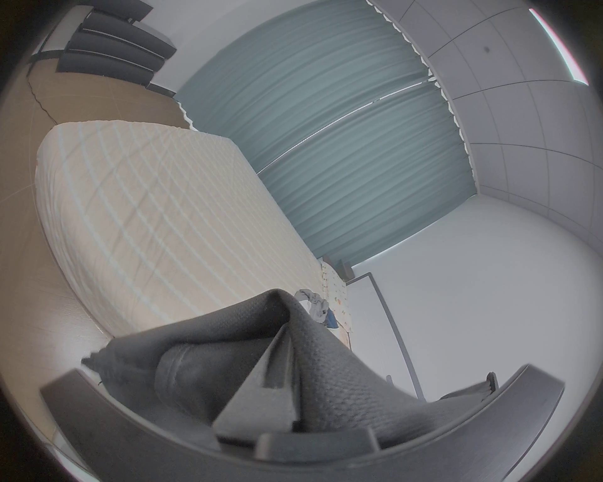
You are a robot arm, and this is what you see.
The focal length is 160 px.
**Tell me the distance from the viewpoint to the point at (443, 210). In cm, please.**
177.2

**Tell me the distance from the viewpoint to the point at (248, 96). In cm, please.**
139.5

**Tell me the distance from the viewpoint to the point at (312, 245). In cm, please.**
212.8

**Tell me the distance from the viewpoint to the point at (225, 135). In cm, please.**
159.0

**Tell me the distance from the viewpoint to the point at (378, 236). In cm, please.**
200.9

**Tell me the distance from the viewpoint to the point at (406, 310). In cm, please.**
121.2

